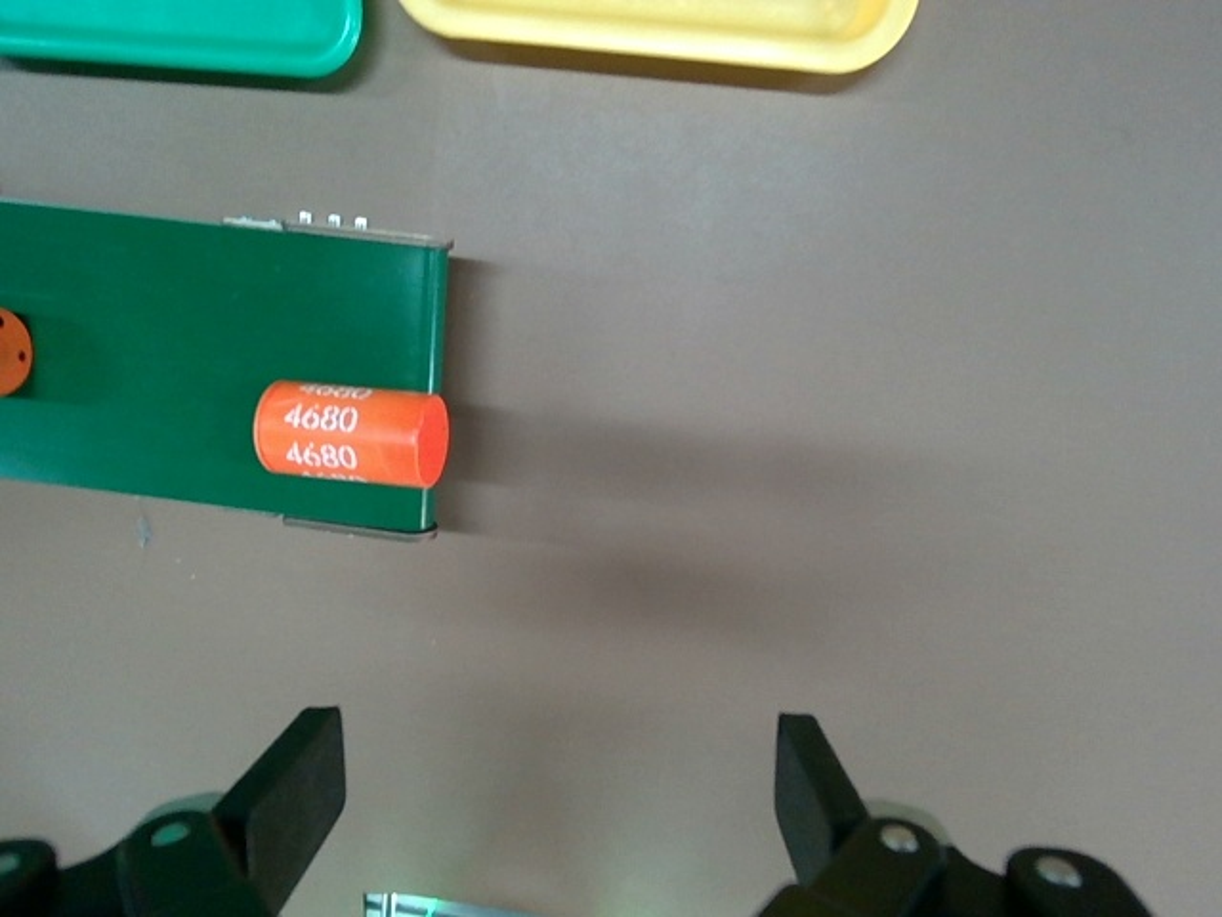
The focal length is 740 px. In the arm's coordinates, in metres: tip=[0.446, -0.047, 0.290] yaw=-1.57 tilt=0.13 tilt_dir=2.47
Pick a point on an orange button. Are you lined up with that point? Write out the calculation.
Orange button: pixel (14, 335)
Spot straight below the gripper: (631, 456)
Gap right in the image ≈ -0.312 m
Gap up in the image ≈ 0.078 m
Image right, in the arm's axes = (cos(yaw), sin(yaw)) = (cos(-1.57), sin(-1.57)) = (0.001, -1.000)
Image up, in the arm's axes = (-sin(yaw), cos(yaw)) = (1.000, 0.001)
Move = gap right * image right + gap up * image up = -0.312 * (0.001, -1.000) + 0.078 * (1.000, 0.001) = (0.078, 0.312) m
New position = tip + move = (0.446, -0.047) + (0.078, 0.312) = (0.524, 0.265) m
Length of the move = sqrt(0.078^2 + 0.312^2) = 0.322 m
Lined up (within 0.02 m)? 0.322 >= 0.02, so no
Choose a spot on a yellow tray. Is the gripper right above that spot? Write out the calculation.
Yellow tray: pixel (821, 37)
Spot straight below the gripper: (631, 456)
Gap right in the image ≈ 0.099 m
Gap up in the image ≈ 0.224 m
Image right, in the arm's axes = (cos(yaw), sin(yaw)) = (cos(-1.57), sin(-1.57)) = (0.001, -1.000)
Image up, in the arm's axes = (-sin(yaw), cos(yaw)) = (1.000, 0.001)
Move = gap right * image right + gap up * image up = 0.099 * (0.001, -1.000) + 0.224 * (1.000, 0.001) = (0.224, -0.099) m
New position = tip + move = (0.446, -0.047) + (0.224, -0.099) = (0.670, -0.146) m
Length of the move = sqrt(0.224^2 + (-0.099)^2) = 0.245 m
Lined up (within 0.02 m)? 0.245 >= 0.02, so no
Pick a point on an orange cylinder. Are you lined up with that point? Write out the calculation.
Orange cylinder: pixel (316, 430)
Spot straight below the gripper: (631, 456)
Gap right in the image ≈ -0.145 m
Gap up in the image ≈ 0.033 m
Image right, in the arm's axes = (cos(yaw), sin(yaw)) = (cos(-1.57), sin(-1.57)) = (0.001, -1.000)
Image up, in the arm's axes = (-sin(yaw), cos(yaw)) = (1.000, 0.001)
Move = gap right * image right + gap up * image up = -0.145 * (0.001, -1.000) + 0.033 * (1.000, 0.001) = (0.033, 0.145) m
New position = tip + move = (0.446, -0.047) + (0.033, 0.145) = (0.479, 0.098) m
Length of the move = sqrt(0.033^2 + 0.145^2) = 0.149 m
Lined up (within 0.02 m)? 0.149 >= 0.02, so no
